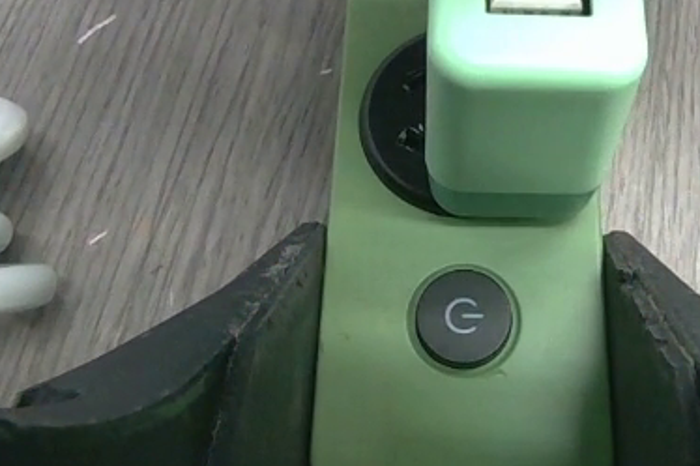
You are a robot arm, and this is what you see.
Q: depth check: the teal USB plug located at (536, 38) vs the black power button located at (465, 304), which is farther
A: Given the teal USB plug located at (536, 38) and the black power button located at (465, 304), the farther one from the lens is the black power button.
Q: How long would a straight line from the black power button located at (465, 304) to the teal USB plug located at (536, 38) be? Roughly is fine.
A: Between the black power button located at (465, 304) and the teal USB plug located at (536, 38), the distance is 5 centimetres.
